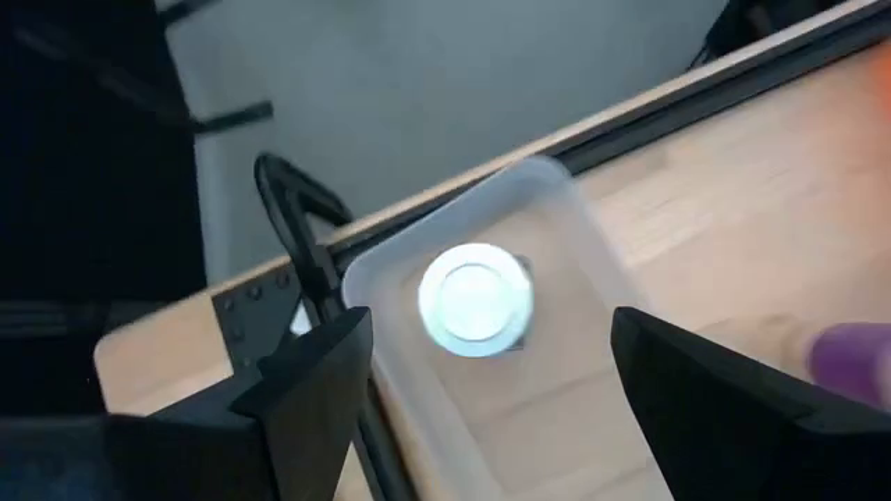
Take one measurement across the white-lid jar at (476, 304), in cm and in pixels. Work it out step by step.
True span ≈ 4.6 cm
Opposite edges: (476, 244), (476, 356)
Span in pixels = 356 - 244 = 112 px
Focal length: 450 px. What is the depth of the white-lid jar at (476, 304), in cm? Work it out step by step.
Depth = focal length · true span / span in pixels = 450 · 4.6 / 112 = 18.5 cm
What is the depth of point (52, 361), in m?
0.752
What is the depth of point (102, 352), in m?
0.318
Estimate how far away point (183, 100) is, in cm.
127.7
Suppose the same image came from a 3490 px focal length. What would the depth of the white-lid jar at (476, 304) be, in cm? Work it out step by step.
Depth = focal length · true span / span in pixels = 3490 · 4.6 / 112 = 143.3 cm
